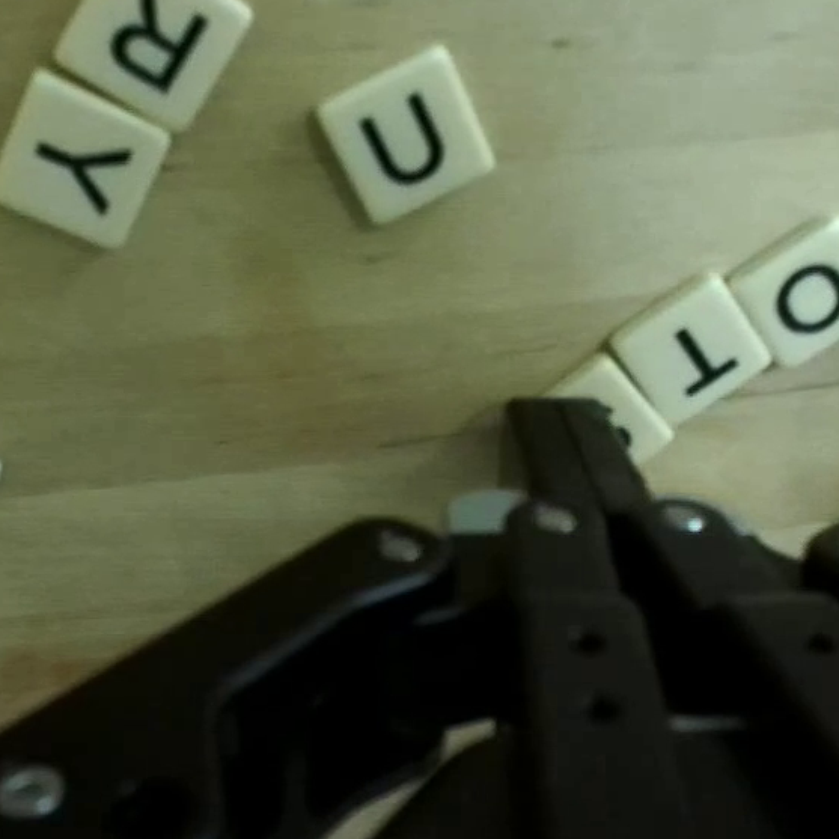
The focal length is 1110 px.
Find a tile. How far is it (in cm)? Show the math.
Location: (396, 121)
Opposite edges: (342, 168), (472, 105)
Size in pixels = sqrt((472 - 342)**2 + (168 - 105)**2) = 144 px
Actual size ~ 1.9 cm
Distance = focal length * actual size / size in pixels = 1110 * 1.9 / 144 = 14.6 cm
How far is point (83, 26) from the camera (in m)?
0.136
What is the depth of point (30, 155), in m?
0.143
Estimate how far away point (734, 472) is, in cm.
18.4
